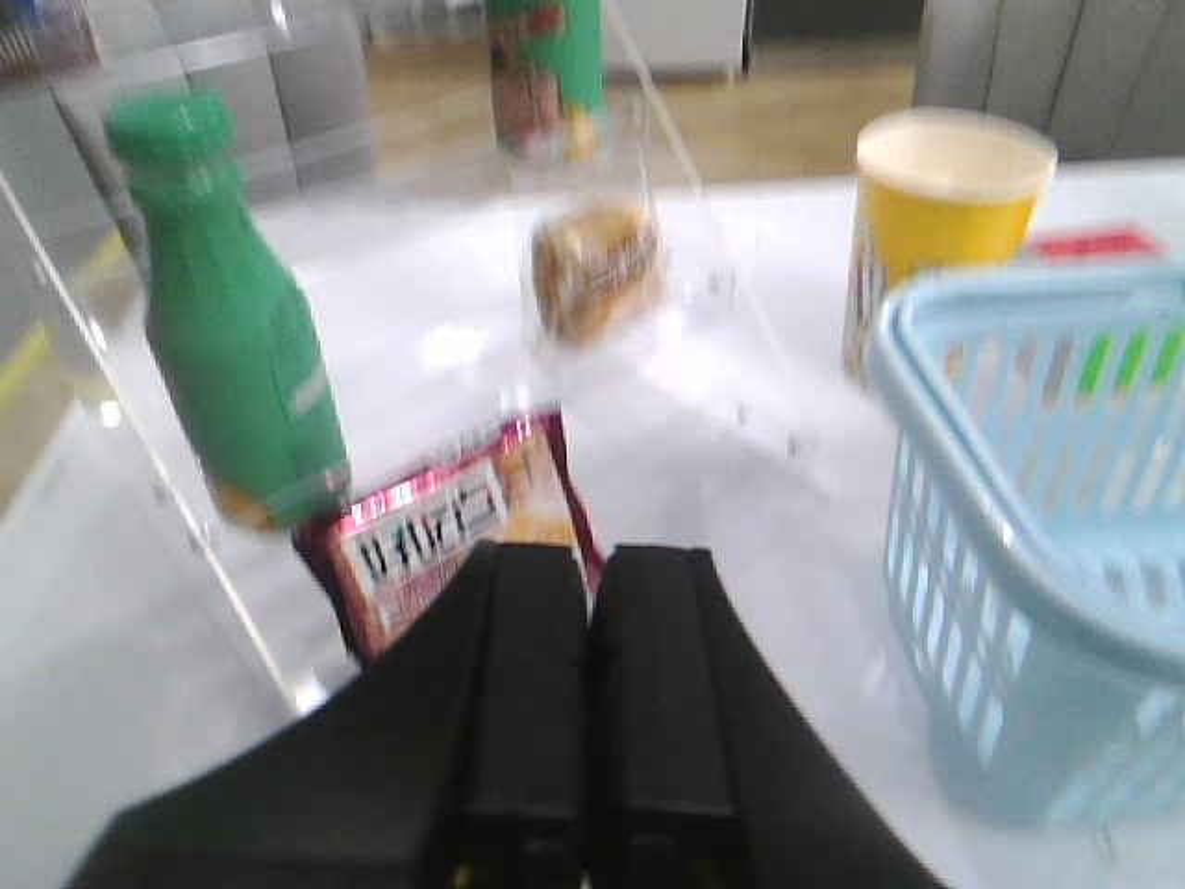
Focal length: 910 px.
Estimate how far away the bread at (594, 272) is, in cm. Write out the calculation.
True size ~ 7.3 cm
Edge pixels: (533, 286), (656, 259)
Size in the image = sqrt((656 - 533)**2 + (286 - 259)**2) = 126 px
Distance = focal length * true size / size in the image = 910 * 7.3 / 126 = 52.7 cm
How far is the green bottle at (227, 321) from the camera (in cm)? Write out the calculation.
True size ~ 18.9 cm
Edge pixels: (137, 95), (305, 517)
Size in the image = sqrt((305 - 137)**2 + (517 - 95)**2) = 454 px
Distance = focal length * true size / size in the image = 910 * 18.9 / 454 = 37.9 cm
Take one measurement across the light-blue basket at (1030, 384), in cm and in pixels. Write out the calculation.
True size ~ 25.0 cm
Edge pixels: (1026, 269), (1026, 821)
Size in the image = 821 - 269 = 552 px
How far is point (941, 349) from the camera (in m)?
0.446
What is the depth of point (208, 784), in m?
0.068
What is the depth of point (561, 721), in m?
0.082
